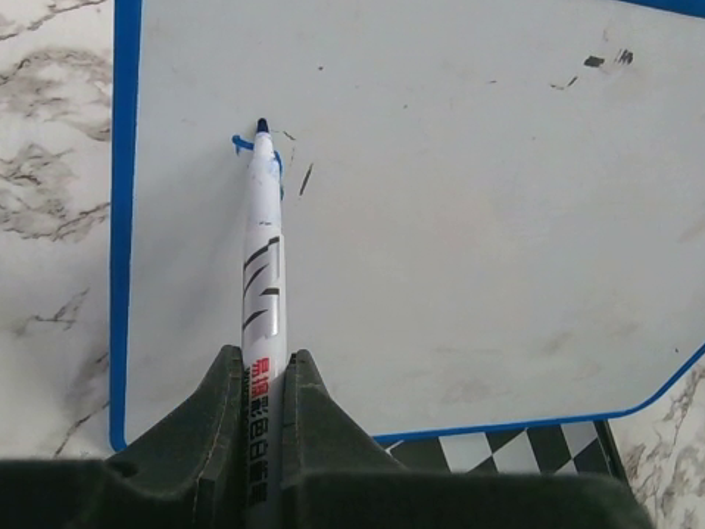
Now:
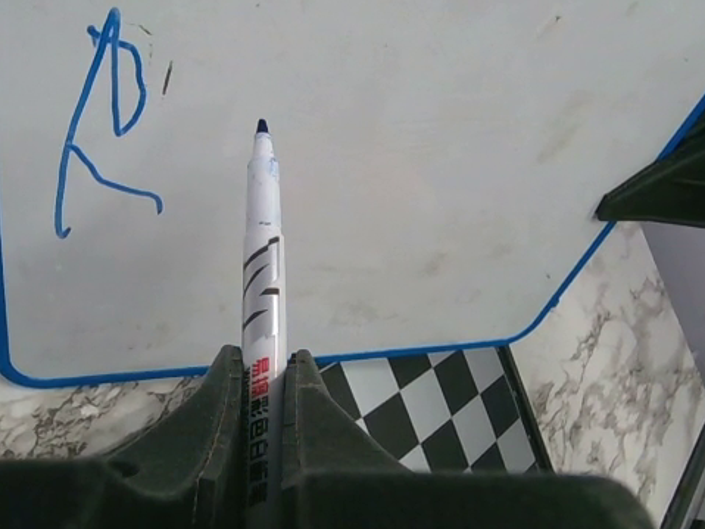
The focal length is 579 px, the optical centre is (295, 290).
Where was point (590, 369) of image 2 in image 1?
[684, 430]
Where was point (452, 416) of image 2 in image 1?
hidden
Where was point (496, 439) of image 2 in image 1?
hidden
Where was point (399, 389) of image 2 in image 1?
[492, 453]
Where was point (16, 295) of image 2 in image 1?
[134, 361]
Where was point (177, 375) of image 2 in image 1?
hidden
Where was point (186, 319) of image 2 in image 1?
hidden
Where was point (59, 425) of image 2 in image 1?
hidden
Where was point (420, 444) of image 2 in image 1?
hidden
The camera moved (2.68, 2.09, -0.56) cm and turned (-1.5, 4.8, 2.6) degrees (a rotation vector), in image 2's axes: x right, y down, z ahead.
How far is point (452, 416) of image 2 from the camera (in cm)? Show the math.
Match in image 1: hidden, so can't triangulate
Estimated depth: about 37.8 cm
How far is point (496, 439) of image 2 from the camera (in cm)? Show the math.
Match in image 1: hidden, so can't triangulate
Estimated depth: about 40.2 cm
